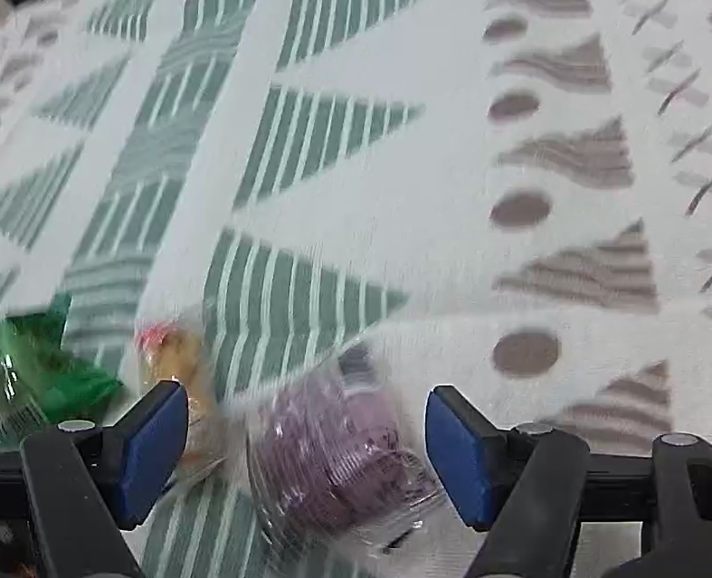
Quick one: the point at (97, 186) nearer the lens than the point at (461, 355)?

No.

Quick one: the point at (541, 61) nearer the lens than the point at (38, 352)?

No.

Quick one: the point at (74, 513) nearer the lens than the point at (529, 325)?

Yes.

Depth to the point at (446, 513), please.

16.0 centimetres.

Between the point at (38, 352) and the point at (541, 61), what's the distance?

20.7 centimetres.

